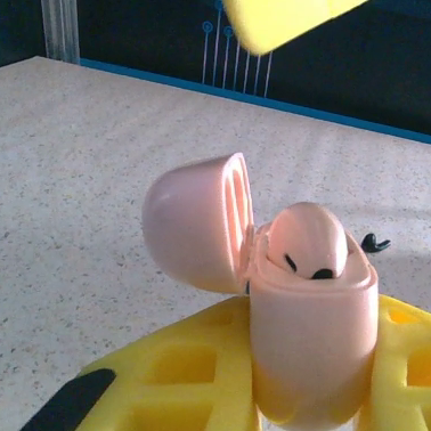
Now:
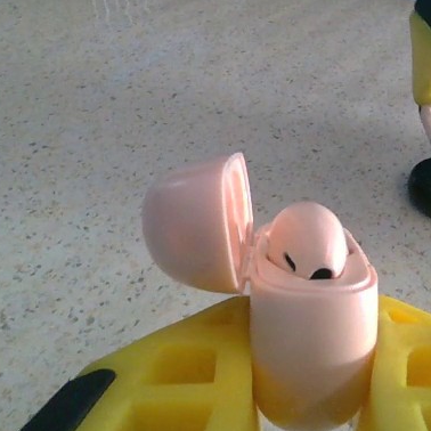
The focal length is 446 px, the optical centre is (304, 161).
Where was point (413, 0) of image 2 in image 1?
[244, 104]
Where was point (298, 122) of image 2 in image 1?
[141, 245]
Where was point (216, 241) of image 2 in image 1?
on the gripper
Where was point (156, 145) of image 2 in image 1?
out of view
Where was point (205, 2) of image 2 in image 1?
[37, 124]
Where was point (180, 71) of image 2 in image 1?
[12, 206]
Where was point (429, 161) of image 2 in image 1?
hidden
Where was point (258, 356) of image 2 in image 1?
on the gripper
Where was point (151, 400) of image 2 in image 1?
on the gripper
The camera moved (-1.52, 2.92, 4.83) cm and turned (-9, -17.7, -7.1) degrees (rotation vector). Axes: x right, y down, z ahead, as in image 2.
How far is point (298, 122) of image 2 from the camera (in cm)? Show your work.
In image 1: (141, 245)
Lens distortion: small
With the camera's turn undone = (141, 245) rotated by (9, 17.7, 7.1) degrees = (282, 160)
Parallax in y = 160 - 122 = 38 px
Pixels from centre = 160 - 161 = -1 px
Depth = (focal length · move down - pixels from centre · move ahead) / parallax = (446 · 2.92 - (-1) · 4.83) / 38 = (1302.32 - (-4.83)) / 38 = 1307.15 / 38 = 34.4 cm
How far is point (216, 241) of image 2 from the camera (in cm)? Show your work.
In image 1: it moves with the camera, so can't triangulate
Depth ≈ 6.1 cm
